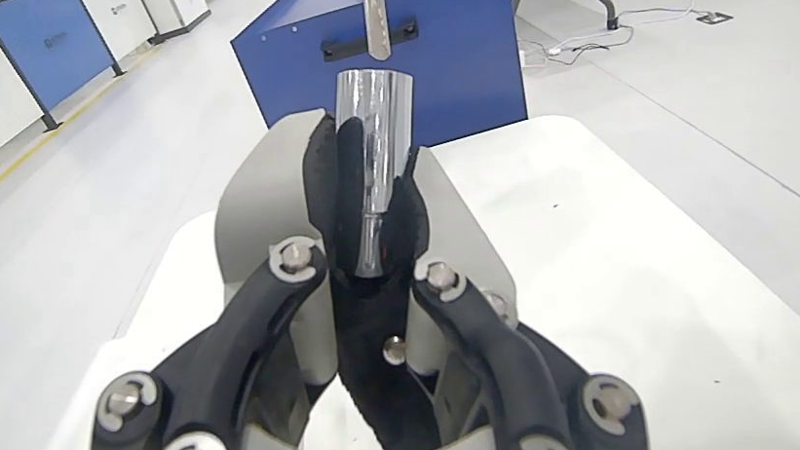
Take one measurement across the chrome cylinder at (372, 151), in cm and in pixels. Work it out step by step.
Actual size ~ 5.1 cm
Edges: (366, 277), (376, 70)
Size in the image = sqrt((376 - 366)**2 + (277 - 70)**2) = 207 px
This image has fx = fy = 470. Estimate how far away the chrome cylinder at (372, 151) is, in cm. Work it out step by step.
Distance from the camera = focal length * actual size / size in the image = 470 * 5.1 / 207 = 11.6 cm
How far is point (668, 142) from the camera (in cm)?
154.1
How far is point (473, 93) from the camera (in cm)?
69.9
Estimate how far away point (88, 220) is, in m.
2.253
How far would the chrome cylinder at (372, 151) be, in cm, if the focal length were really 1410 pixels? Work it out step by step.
Distance from the camera = focal length * actual size / size in the image = 1410 * 5.1 / 207 = 34.7 cm
